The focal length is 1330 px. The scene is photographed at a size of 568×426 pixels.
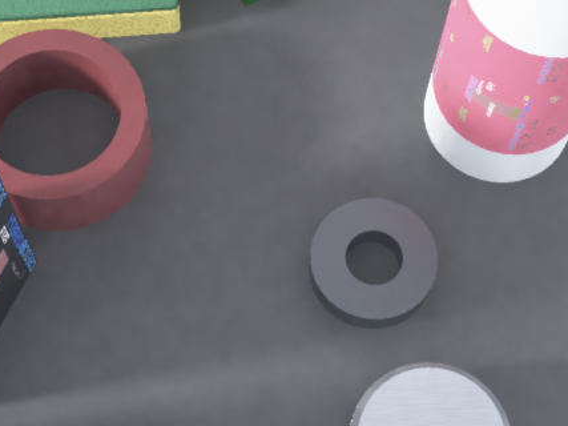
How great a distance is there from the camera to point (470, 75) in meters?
0.68

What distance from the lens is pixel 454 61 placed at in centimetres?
69.3

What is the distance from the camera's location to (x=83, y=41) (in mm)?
748

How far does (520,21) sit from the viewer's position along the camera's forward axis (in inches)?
24.08

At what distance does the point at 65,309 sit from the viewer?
74.1 centimetres

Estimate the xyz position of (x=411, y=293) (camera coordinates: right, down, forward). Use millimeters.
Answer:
(70, 44, 729)

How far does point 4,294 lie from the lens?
720mm

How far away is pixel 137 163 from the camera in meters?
0.74

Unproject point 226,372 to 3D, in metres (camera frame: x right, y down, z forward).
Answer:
(-0.031, 0.087, 0.731)

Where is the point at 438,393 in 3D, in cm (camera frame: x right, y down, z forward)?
(8.0, 9.4, 69.3)

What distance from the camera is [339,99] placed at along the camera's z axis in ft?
2.60

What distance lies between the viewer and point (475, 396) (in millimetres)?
693
